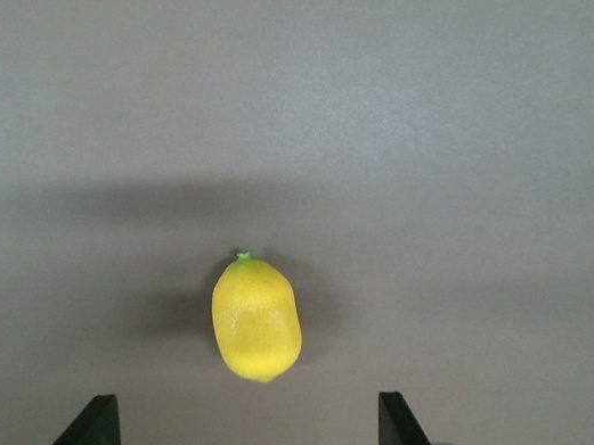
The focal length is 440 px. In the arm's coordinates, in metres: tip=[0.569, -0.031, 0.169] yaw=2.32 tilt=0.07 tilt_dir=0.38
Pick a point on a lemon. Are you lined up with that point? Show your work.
Lemon: at (254, 319)
Spot straight below the gripper: (265, 293)
Offset right in the image ~ -0.007 m
Offset up in the image ~ -0.015 m
Image right, in the arm's axes = (cos(yaw), sin(yaw)) = (cos(2.32), sin(2.32)) = (-0.681, 0.732)
Image up, in the arm's axes = (-sin(yaw), cos(yaw)) = (-0.732, -0.681)
Move = offset right * image right + offset up * image up = -0.007 * (-0.681, 0.732) + (-0.015) * (-0.732, -0.681) = (0.016, 0.005) m
Target = tip + move = (0.569, -0.031) + (0.016, 0.005) = (0.585, -0.026) m
Distance to move = sqrt(0.016**2 + 0.005**2) = 0.017 m
Lined up (within 0.02 m)? 0.017 < 0.02, so yes
